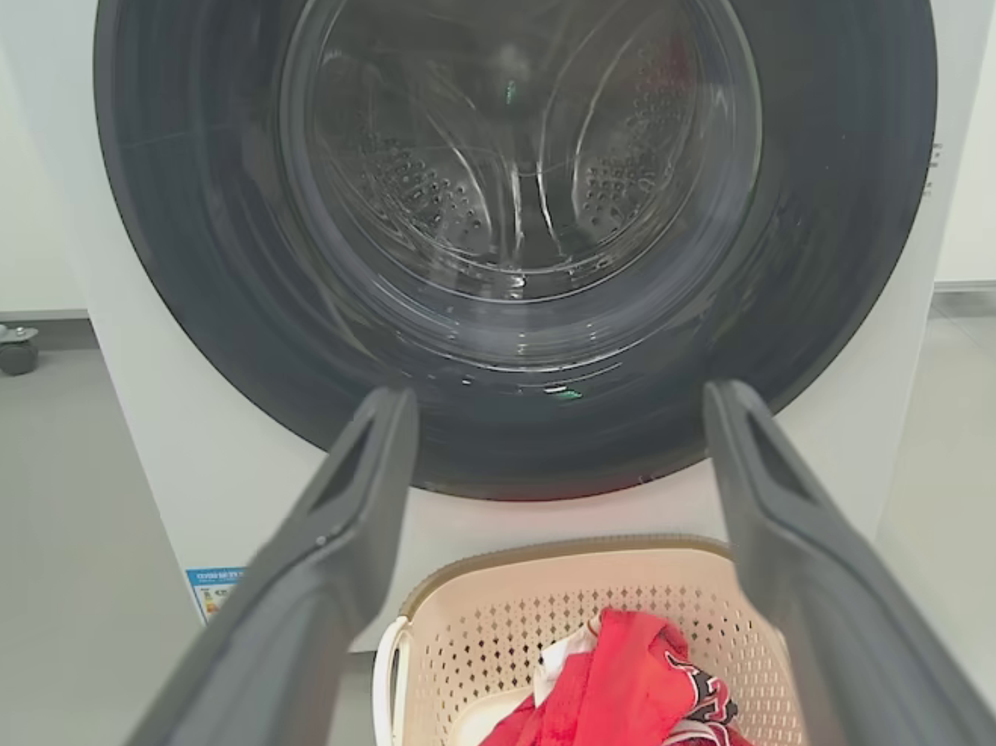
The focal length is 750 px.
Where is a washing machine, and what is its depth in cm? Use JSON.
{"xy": [490, 21], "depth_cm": 43.3}
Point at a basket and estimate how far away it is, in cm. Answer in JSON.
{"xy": [504, 600], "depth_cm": 53.9}
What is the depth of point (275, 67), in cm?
40.8
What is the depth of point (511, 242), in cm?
49.9
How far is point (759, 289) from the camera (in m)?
0.438
